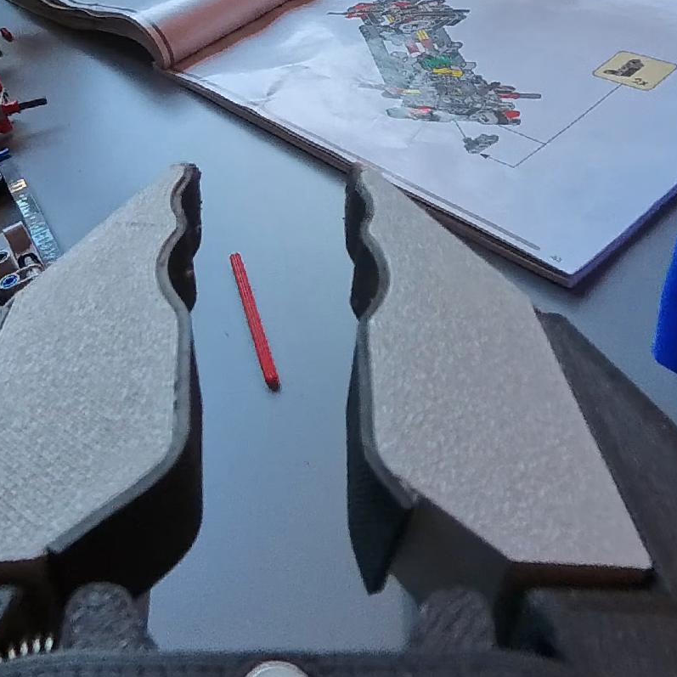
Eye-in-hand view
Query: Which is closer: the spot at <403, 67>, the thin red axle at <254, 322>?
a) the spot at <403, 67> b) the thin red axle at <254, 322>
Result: b) the thin red axle at <254, 322>
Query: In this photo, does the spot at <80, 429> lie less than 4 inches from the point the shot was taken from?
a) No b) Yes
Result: b) Yes
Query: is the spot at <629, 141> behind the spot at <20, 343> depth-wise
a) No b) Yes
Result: b) Yes
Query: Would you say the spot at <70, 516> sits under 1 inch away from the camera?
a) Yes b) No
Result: b) No
